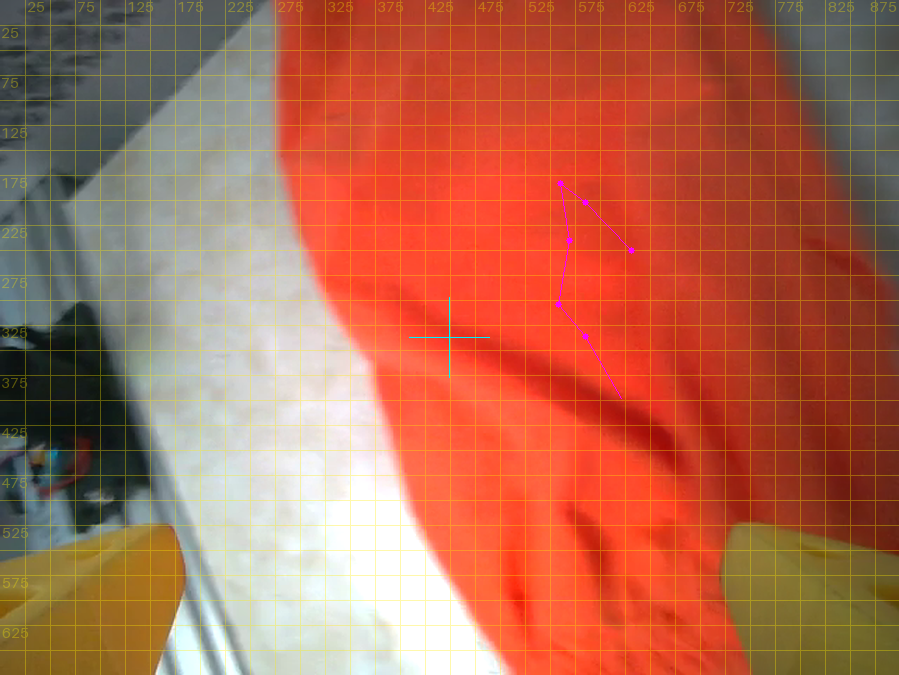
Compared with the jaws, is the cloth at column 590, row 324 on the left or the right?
right
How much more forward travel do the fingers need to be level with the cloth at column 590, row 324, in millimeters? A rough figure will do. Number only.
175
